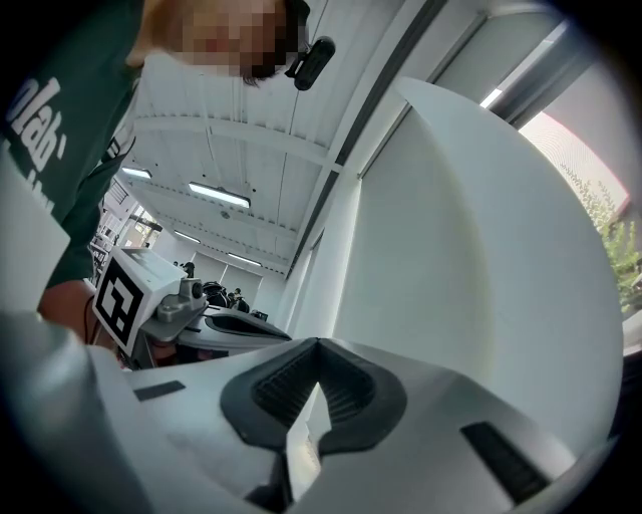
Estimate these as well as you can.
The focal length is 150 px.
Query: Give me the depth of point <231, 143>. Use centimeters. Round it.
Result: roughly 140 centimeters
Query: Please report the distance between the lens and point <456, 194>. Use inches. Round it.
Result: roughly 12 inches
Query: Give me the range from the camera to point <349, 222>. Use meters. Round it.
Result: roughly 1.06 meters
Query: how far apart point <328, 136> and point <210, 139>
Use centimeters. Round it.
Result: roughly 150 centimeters
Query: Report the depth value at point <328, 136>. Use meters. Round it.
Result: roughly 1.23 meters
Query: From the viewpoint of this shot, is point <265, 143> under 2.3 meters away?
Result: yes
